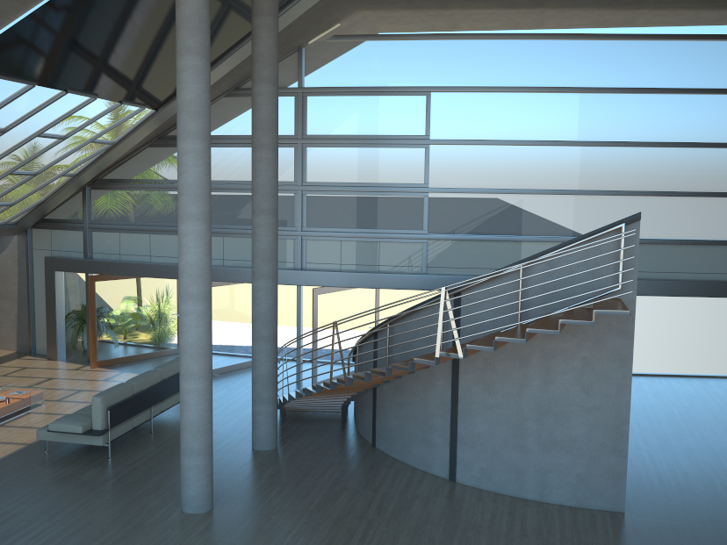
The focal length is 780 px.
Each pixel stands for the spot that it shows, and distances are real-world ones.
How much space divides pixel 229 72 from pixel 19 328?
8.19 meters

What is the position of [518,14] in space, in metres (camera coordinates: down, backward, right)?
(-4.79, -14.42, 2.87)

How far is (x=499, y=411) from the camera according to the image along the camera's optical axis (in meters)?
9.86

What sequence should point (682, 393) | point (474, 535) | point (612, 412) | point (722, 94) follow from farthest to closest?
point (682, 393)
point (722, 94)
point (612, 412)
point (474, 535)

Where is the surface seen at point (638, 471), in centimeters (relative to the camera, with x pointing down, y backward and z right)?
(278, -1081, 384)

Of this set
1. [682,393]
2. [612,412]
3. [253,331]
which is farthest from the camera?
[682,393]

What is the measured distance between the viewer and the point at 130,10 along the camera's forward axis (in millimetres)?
10116

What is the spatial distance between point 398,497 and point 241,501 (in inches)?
76.6

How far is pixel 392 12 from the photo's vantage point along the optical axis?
569 inches

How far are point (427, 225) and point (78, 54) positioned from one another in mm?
6844

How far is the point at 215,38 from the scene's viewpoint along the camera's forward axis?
12.3m

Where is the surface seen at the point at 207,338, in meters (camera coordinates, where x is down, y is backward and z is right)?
(0.77, -9.11, -1.82)

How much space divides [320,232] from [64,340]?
21.6 feet

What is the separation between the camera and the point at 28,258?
17.6 metres

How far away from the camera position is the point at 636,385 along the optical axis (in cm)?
1564

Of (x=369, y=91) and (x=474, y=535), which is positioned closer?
(x=474, y=535)

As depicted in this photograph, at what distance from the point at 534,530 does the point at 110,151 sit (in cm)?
1055

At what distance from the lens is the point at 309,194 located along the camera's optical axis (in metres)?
15.1

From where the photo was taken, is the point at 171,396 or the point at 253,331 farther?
the point at 171,396

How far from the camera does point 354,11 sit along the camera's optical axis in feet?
47.2

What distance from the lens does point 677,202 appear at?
14.4 metres

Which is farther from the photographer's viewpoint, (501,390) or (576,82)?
(576,82)

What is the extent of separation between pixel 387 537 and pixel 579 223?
794 centimetres
